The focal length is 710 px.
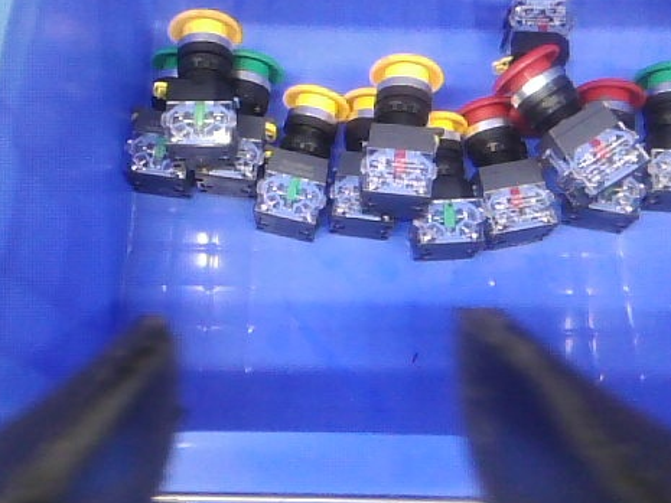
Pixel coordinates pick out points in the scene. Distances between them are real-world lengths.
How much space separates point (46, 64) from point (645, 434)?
26.0 centimetres

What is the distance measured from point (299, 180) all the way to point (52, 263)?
13.2 cm

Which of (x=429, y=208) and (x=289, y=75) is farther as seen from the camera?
(x=289, y=75)

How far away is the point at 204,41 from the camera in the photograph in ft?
1.170

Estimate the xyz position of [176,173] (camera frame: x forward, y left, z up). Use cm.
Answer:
(36.8, 8.4, 4.1)

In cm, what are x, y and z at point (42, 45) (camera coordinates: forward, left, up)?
(26.9, 11.5, 8.1)

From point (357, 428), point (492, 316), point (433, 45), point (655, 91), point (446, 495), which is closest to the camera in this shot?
point (492, 316)

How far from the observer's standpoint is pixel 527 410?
0.314ft

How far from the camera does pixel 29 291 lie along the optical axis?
0.264 metres

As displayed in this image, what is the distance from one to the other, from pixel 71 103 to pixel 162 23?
0.146 m

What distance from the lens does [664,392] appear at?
0.360 m

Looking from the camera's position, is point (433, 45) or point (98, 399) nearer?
point (98, 399)

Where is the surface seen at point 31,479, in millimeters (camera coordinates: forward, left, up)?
(71, 30, -22)

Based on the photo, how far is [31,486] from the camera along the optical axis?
7.0cm

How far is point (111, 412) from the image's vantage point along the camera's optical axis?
0.285ft

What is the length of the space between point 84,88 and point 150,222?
94 mm

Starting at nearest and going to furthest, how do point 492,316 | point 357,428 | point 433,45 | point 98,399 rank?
point 98,399 < point 492,316 < point 357,428 < point 433,45

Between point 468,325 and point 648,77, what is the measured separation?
33.7 cm

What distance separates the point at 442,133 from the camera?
1.157 ft

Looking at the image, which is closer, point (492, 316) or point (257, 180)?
point (492, 316)

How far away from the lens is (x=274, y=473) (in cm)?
19.4

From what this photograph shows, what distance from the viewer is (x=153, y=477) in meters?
0.106

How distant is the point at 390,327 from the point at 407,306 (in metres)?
0.015
